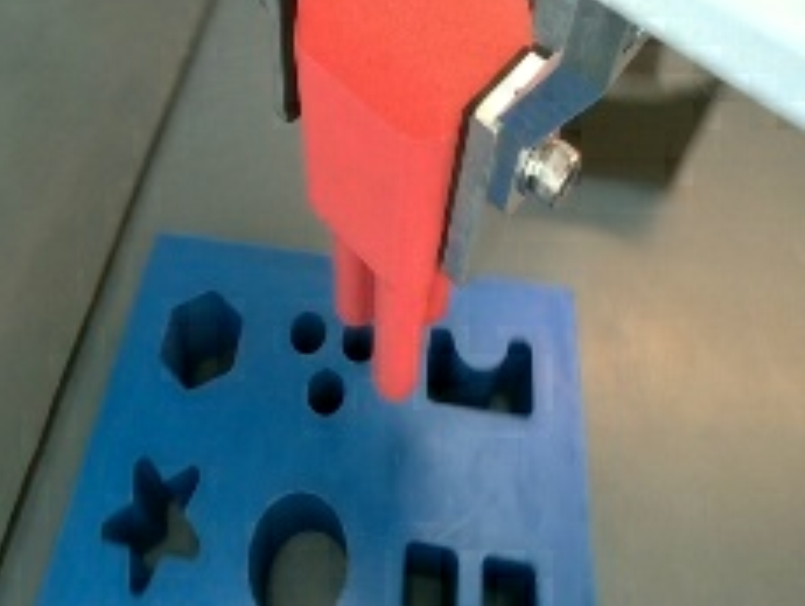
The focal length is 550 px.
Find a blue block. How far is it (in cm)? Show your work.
Position in the image: (236, 404)
Edge pixels: (82, 478), (586, 478)
Apparent size = 586 - 82 = 504 px
Physical size ~ 23.2 cm
Distance = focal length * physical size / apparent size = 550 * 23.2 / 504 = 25.3 cm
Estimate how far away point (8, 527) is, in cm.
29.3
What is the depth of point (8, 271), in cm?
30.7
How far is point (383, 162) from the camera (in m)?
0.127
